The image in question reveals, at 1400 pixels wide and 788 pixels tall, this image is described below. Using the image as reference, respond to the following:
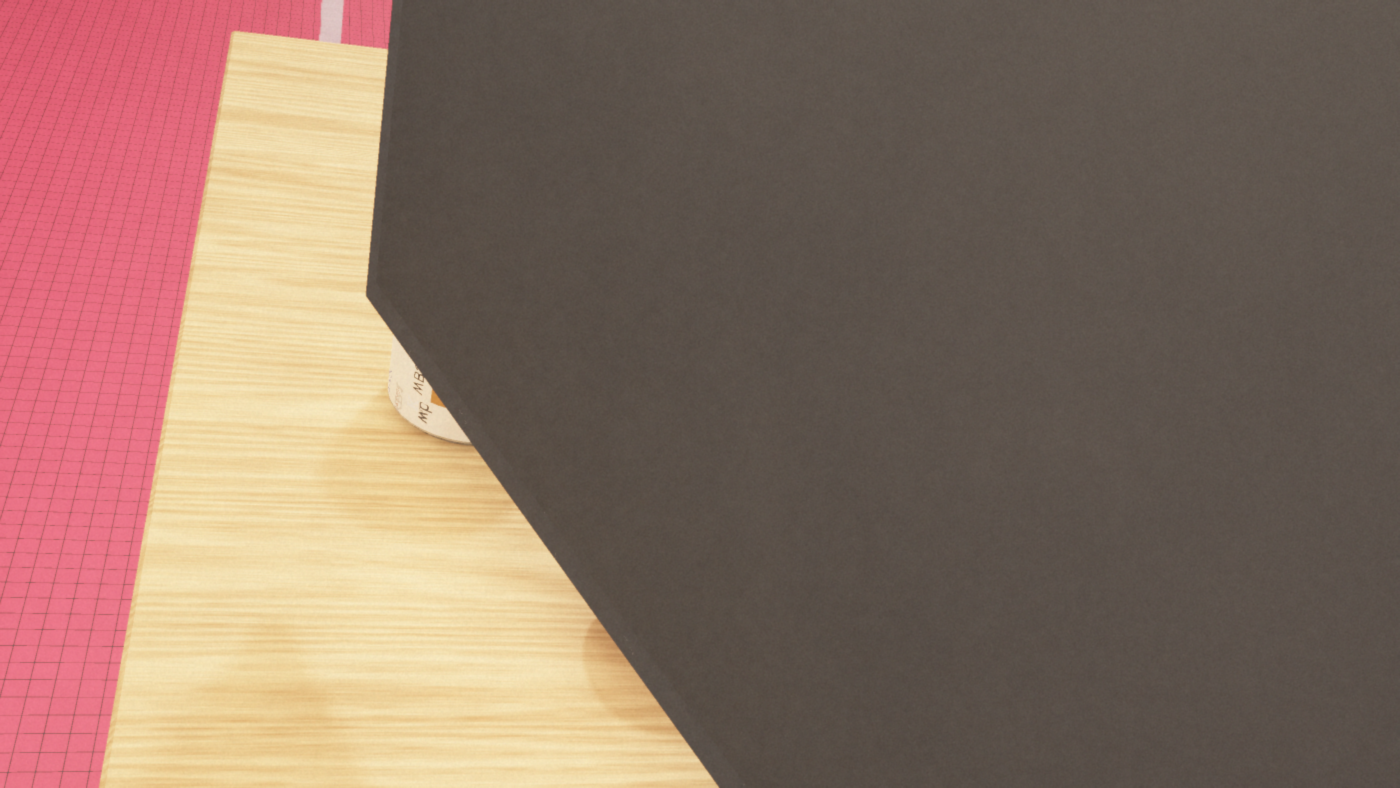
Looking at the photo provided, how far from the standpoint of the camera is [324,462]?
60.1 cm

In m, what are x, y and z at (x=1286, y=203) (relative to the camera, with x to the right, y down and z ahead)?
(0.084, -0.027, 0.208)

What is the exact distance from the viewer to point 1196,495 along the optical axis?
0.752 feet

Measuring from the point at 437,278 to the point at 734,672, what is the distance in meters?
0.180

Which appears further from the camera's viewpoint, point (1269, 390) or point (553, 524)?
point (553, 524)

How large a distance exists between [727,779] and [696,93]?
169 mm

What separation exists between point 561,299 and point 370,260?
14.2 cm

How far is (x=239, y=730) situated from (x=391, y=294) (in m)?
0.154

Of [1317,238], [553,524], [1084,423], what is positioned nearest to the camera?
[1317,238]

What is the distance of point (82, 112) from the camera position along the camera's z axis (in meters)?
2.616

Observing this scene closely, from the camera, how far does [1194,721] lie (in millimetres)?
236

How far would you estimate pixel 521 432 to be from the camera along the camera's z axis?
43.1cm

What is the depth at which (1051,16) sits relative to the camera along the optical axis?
0.783 feet

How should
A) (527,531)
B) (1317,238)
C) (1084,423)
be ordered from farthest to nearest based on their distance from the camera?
(527,531) > (1084,423) > (1317,238)

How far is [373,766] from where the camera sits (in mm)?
478

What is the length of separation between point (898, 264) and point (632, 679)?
0.294 m

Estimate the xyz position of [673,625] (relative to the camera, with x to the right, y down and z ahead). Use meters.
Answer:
(-0.007, 0.060, 0.373)

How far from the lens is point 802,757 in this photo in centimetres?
33.3

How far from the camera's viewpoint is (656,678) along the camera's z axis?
15.20 inches

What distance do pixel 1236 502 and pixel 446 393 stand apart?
0.991 ft

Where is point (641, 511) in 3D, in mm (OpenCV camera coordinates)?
(-15, 31, 378)

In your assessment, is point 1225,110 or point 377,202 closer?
point 1225,110
